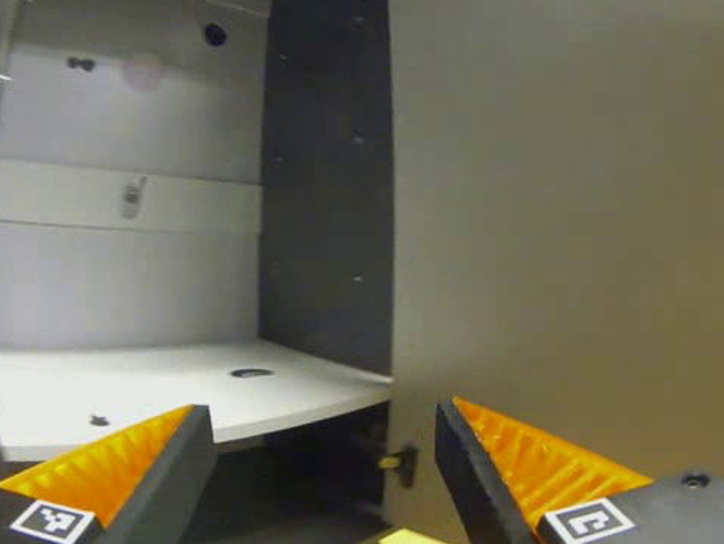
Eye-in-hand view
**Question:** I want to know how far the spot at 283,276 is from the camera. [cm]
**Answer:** roughly 62.6 centimetres

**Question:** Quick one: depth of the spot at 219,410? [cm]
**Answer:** roughly 38.5 centimetres

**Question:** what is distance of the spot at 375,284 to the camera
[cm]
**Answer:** roughly 49.5 centimetres

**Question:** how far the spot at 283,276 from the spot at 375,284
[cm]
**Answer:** roughly 17.5 centimetres

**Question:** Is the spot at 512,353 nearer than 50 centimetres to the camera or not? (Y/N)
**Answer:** Y

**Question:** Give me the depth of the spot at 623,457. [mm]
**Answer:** roughly 304 millimetres

